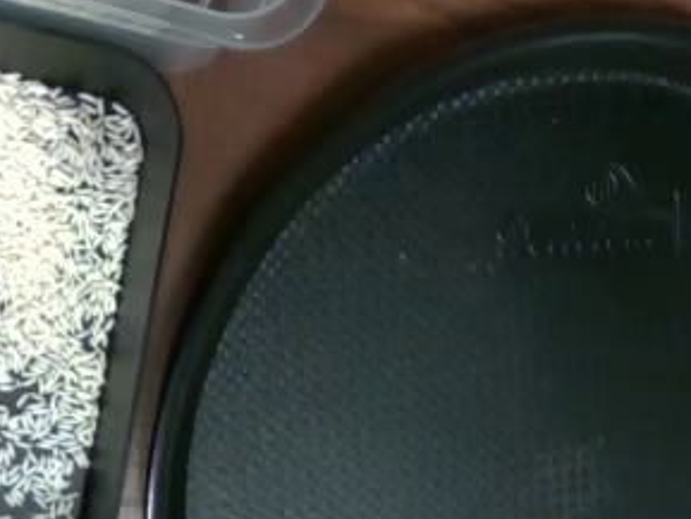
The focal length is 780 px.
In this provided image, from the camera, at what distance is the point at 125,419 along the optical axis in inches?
10.39

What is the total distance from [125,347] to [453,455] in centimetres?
13.5

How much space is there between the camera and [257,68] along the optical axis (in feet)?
0.919

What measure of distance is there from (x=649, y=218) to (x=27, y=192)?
23.9 centimetres

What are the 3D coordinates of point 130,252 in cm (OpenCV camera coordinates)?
(-7.5, -0.2, 26.3)

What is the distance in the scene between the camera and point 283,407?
0.283m

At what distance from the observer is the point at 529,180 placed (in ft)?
1.018

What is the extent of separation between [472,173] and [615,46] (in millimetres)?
71

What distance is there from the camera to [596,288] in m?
0.323

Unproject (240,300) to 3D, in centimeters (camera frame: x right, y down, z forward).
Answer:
(-3.8, 1.5, 27.4)

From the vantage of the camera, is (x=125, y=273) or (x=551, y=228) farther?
(x=551, y=228)

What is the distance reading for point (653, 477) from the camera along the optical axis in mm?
338

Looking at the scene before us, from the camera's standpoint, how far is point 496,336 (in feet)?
1.018

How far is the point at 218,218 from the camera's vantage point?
0.278 meters

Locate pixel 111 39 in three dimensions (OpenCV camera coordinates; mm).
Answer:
(-75, -70, 248)

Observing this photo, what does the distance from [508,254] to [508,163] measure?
3.4 cm

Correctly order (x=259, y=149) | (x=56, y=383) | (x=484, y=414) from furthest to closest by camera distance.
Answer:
(x=484, y=414) > (x=259, y=149) > (x=56, y=383)

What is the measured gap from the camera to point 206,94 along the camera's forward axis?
0.275 m

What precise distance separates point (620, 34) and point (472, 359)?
0.133 meters

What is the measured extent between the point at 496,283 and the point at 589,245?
0.042m

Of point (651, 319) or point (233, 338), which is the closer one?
point (233, 338)

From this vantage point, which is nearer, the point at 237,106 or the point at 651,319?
the point at 237,106

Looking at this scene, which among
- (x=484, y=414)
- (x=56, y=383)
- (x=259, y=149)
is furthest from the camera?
(x=484, y=414)
